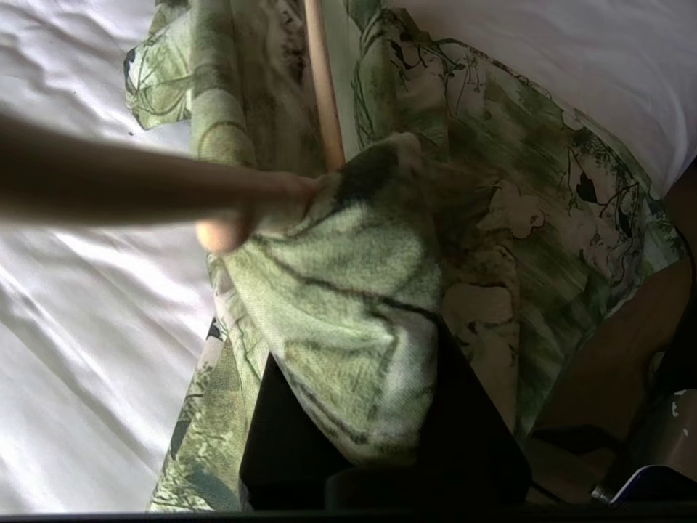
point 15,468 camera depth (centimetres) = 23.6
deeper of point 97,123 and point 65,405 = point 97,123
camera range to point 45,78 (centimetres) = 32.9
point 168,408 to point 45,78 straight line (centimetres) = 26.5
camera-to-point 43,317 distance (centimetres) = 26.8
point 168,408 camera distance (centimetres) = 26.2
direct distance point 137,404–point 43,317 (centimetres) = 8.1
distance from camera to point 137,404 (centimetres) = 26.0
